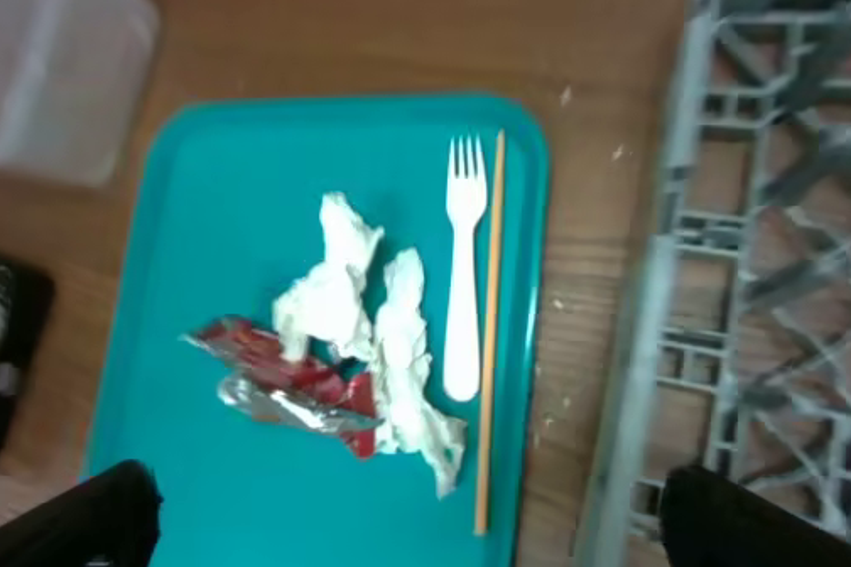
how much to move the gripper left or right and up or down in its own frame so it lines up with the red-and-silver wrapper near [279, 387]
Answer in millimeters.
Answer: 73 millimeters left and 103 millimeters down
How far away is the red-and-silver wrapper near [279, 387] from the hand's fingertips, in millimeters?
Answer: 221 millimeters
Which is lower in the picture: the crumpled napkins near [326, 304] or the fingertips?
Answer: the fingertips
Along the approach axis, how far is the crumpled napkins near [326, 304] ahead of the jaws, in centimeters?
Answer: 21.6 centimeters
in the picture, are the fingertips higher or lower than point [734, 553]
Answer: higher
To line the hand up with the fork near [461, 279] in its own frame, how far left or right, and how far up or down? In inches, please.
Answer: 1.2 inches right and 2.4 inches down
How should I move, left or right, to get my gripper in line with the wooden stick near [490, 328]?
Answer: right
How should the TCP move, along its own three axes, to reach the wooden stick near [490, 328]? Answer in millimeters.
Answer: 47 millimeters right, 84 millimeters down and 215 millimeters forward
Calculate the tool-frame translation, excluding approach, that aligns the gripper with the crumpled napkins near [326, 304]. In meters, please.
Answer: 0.049 meters left and 0.068 meters down
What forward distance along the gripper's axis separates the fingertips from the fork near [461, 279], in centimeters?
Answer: 23.3 centimeters
